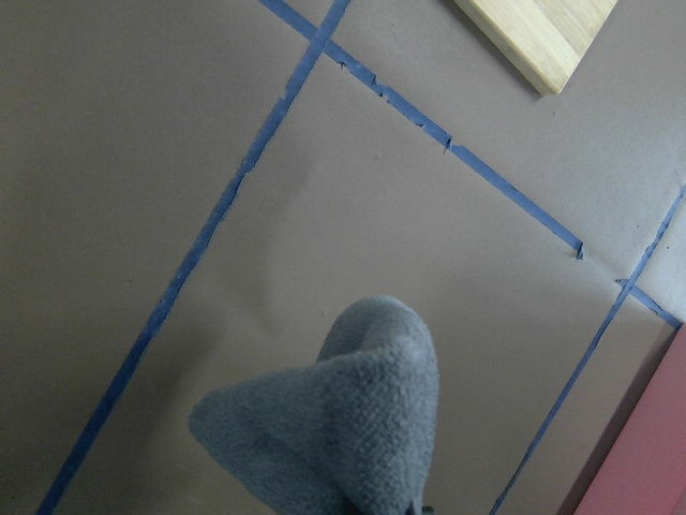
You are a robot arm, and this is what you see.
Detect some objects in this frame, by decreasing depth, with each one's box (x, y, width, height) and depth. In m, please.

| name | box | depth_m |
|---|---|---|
| pink box | [576, 327, 110, 188] | 0.500 |
| wooden board | [454, 0, 162, 94] | 0.384 |

